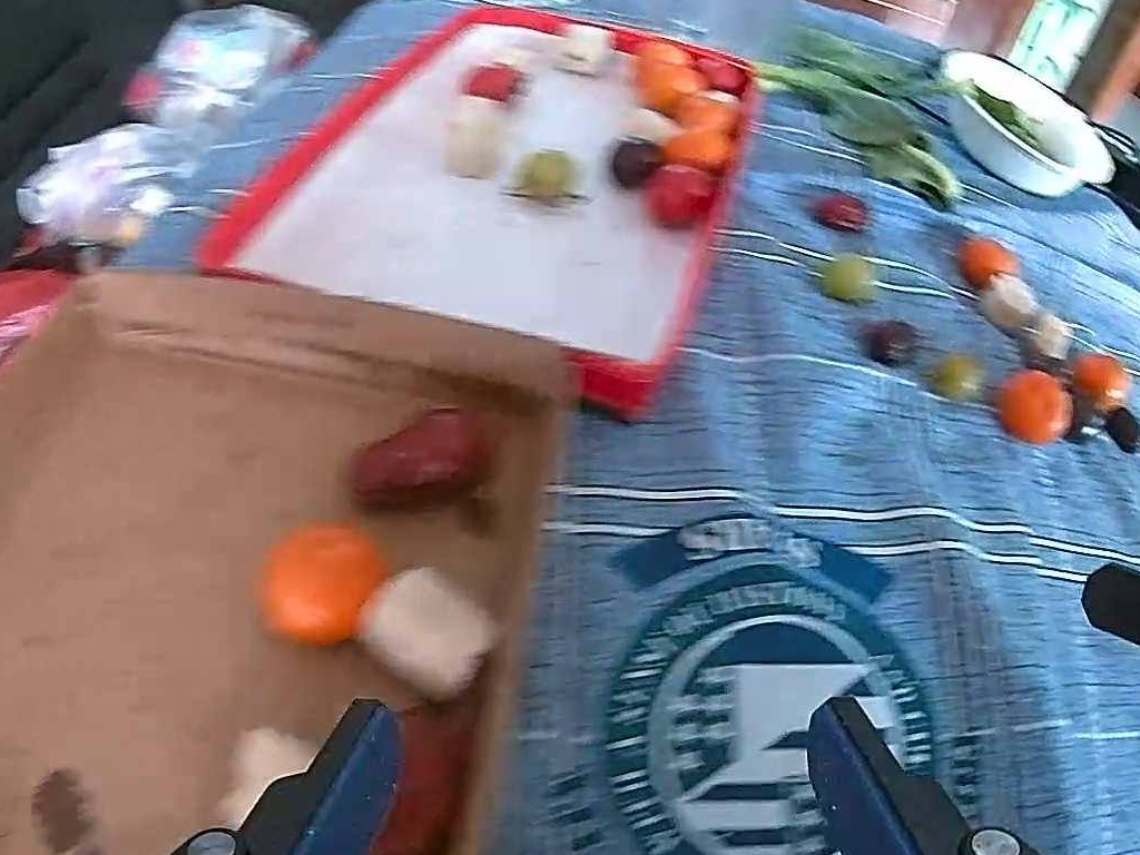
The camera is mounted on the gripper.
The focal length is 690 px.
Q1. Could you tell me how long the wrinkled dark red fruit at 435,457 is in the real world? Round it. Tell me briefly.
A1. I'd say 5 cm.

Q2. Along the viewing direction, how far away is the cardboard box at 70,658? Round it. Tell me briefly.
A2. Maybe 17 cm.

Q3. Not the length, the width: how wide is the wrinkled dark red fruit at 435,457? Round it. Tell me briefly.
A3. Maybe 3 cm.

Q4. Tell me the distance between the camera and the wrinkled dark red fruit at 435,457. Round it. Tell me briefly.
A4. Looks like 21 cm.

